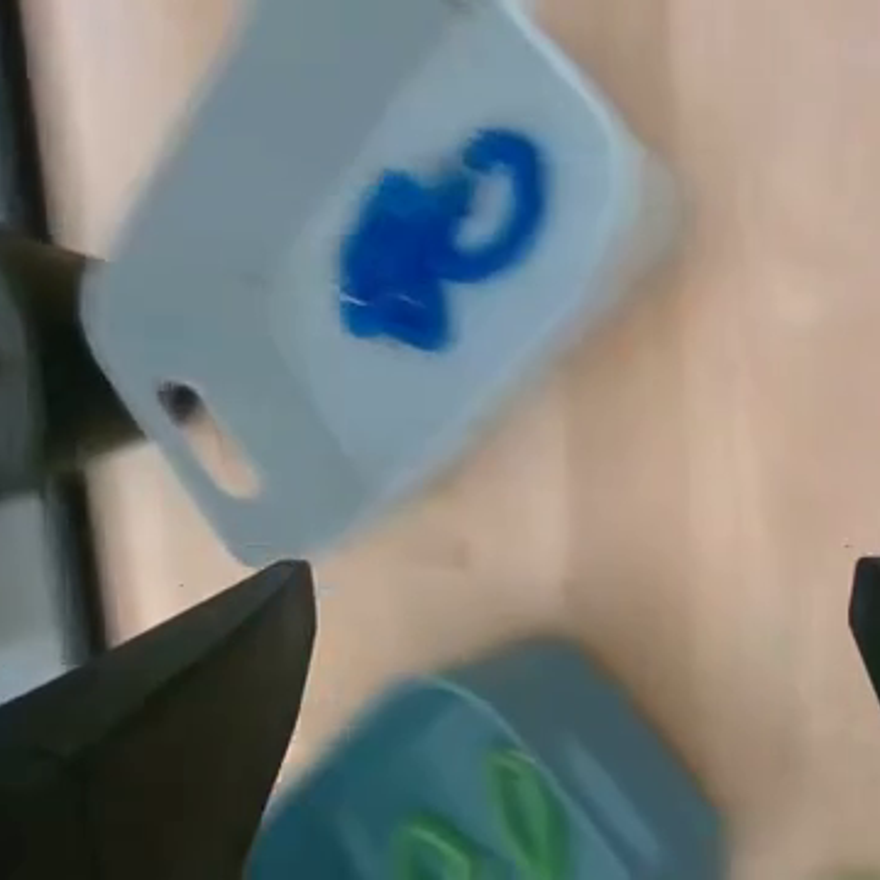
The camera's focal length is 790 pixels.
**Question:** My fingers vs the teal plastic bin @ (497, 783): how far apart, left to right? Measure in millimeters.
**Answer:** left: 13

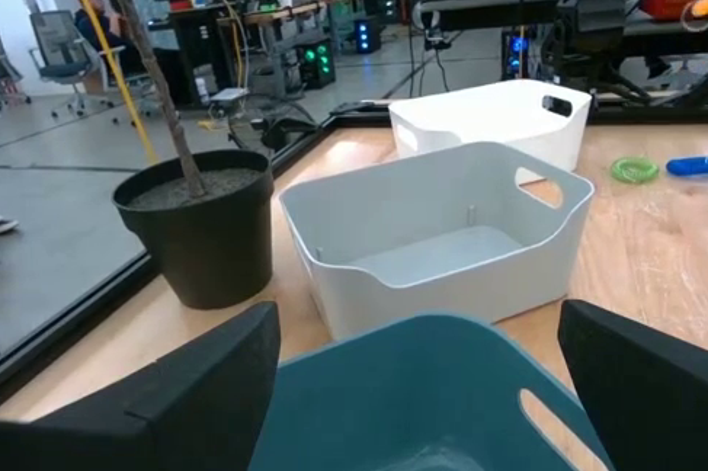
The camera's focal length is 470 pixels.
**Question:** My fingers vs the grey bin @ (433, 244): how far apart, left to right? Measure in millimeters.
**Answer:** right: 44

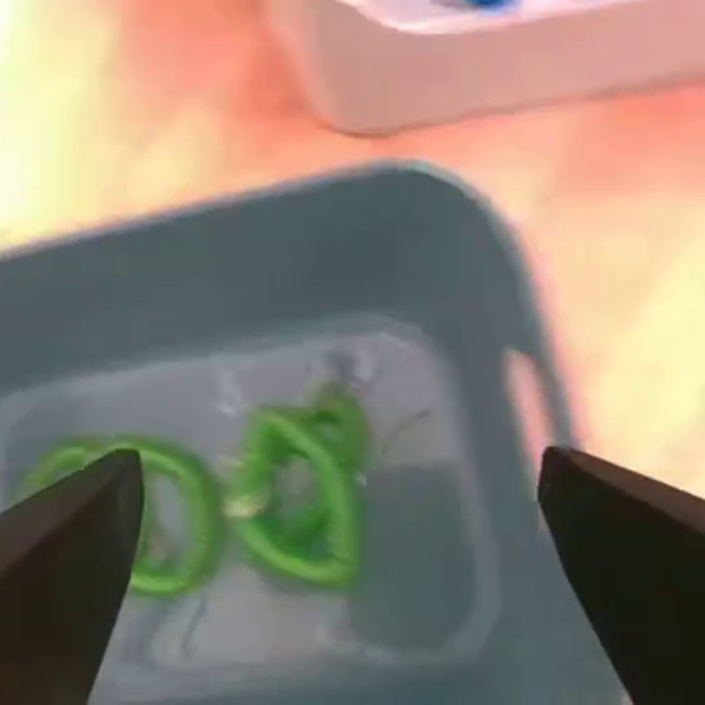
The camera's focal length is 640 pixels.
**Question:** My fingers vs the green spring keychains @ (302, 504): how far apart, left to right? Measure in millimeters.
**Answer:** left: 2

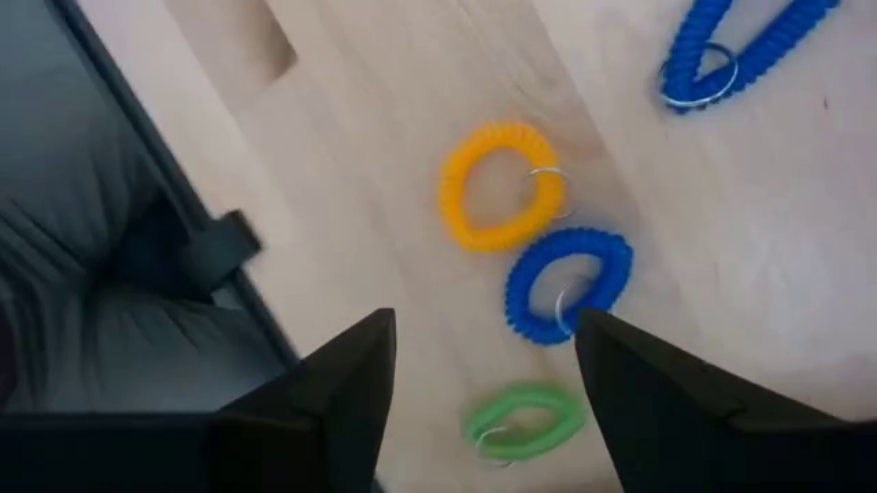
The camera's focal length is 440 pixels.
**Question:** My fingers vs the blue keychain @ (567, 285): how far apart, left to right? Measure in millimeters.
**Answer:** right: 41

